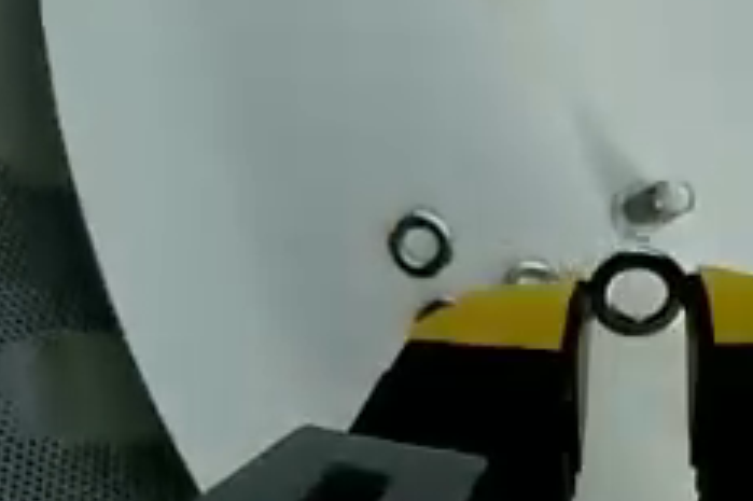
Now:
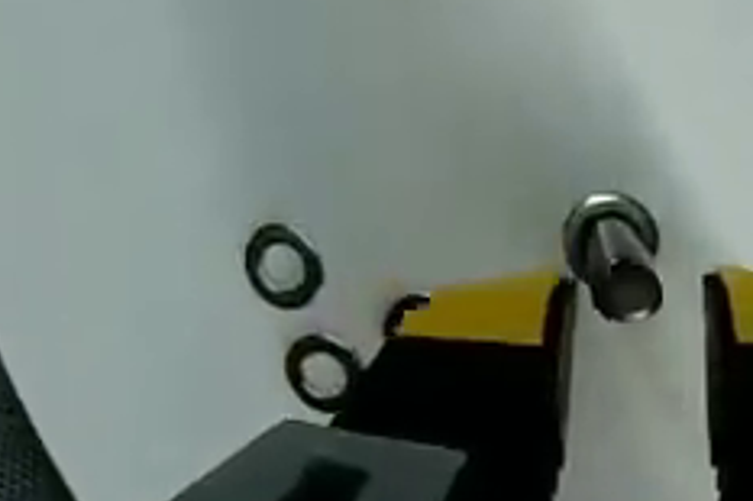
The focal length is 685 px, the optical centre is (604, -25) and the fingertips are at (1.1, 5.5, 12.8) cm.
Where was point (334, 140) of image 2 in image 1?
[467, 151]
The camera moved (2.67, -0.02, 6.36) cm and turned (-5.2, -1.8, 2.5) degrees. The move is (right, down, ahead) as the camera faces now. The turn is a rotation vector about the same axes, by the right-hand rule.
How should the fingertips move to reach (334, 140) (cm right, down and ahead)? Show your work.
Match in image 1: (467, 151)
Lens distortion: too large to triangulate
Depth ≈ 14.1 cm
Right of the camera ≈ -6.0 cm
Down from the camera ≈ 3.7 cm
Offset = (right, down, depth) - fingertips = (-6.0, 3.7, 14.1) - (1.1, 5.5, 12.8) = (-7.1, -1.8, 1.3) cm
Would closing now pinch that exact spot? no
